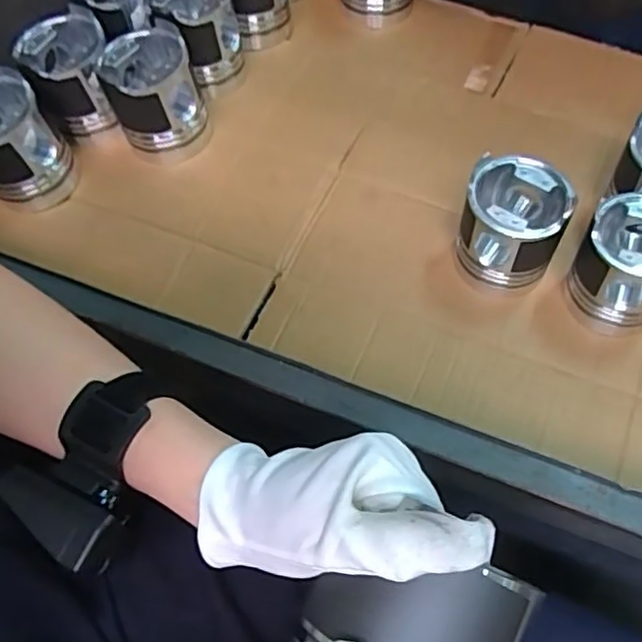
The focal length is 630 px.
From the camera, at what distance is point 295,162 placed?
0.76 meters

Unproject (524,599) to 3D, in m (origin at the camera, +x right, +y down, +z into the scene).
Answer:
(0.082, 0.112, 0.235)

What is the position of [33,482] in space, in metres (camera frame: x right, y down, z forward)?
(-0.141, 0.081, 0.313)

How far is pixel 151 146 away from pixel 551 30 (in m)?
0.55

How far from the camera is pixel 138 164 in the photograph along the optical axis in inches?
30.98

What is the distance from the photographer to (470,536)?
21.5 centimetres

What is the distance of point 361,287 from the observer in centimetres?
65.4

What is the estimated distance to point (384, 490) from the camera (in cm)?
25.1

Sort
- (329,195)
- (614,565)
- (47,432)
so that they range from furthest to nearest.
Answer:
1. (329,195)
2. (614,565)
3. (47,432)

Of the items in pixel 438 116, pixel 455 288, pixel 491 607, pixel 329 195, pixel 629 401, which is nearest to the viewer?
pixel 491 607

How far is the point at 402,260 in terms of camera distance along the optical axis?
0.66 metres

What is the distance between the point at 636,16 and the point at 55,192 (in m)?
0.77

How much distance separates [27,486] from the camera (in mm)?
312

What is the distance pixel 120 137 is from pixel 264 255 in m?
0.24

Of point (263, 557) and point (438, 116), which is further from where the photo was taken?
point (438, 116)

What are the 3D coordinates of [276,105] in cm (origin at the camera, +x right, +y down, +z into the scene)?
(-5.1, -25.3, 81.0)

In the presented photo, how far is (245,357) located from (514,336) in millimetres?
346

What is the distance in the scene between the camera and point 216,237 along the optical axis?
72.5 cm

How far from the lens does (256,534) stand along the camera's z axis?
26.3cm

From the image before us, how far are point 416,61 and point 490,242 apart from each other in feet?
1.21

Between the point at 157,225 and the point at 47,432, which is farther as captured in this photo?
the point at 157,225

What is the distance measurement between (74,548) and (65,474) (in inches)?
1.58

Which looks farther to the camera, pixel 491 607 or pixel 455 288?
pixel 455 288
